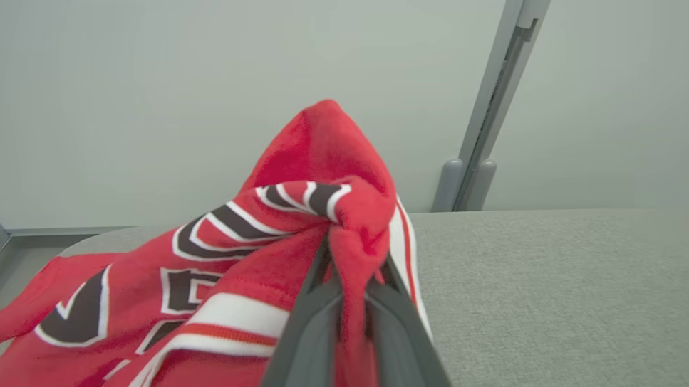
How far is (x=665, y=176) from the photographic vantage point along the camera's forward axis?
0.760m

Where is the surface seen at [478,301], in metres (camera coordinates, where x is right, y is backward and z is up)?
(0.111, -0.287, -0.091)

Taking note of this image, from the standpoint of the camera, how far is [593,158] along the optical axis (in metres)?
0.713

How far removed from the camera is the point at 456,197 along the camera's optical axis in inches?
30.15

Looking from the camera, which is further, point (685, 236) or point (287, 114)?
point (287, 114)

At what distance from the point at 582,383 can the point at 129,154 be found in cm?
70.3

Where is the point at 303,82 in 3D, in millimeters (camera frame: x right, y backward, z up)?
(-65, -569, 178)

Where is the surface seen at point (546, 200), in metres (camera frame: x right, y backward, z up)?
(0.466, -0.787, -0.017)

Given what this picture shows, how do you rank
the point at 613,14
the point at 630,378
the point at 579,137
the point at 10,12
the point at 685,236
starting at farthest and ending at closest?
the point at 579,137, the point at 613,14, the point at 10,12, the point at 685,236, the point at 630,378

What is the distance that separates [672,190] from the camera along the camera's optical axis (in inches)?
31.19

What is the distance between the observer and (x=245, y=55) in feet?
1.752

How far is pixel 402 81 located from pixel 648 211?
1.279 ft

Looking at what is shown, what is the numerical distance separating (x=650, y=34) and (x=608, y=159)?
0.874 ft

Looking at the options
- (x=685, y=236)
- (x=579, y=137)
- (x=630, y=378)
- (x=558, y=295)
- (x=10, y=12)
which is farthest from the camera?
(x=579, y=137)

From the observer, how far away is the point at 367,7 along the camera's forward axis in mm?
501

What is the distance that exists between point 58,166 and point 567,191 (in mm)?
1031

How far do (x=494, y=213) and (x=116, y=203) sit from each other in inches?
27.12

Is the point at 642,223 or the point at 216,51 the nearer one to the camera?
the point at 642,223

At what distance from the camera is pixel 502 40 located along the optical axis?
1.805 ft

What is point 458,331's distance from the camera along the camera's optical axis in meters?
0.264

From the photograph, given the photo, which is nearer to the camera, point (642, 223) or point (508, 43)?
point (642, 223)

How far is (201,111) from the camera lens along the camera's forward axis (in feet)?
1.930

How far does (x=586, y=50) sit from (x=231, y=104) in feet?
1.973
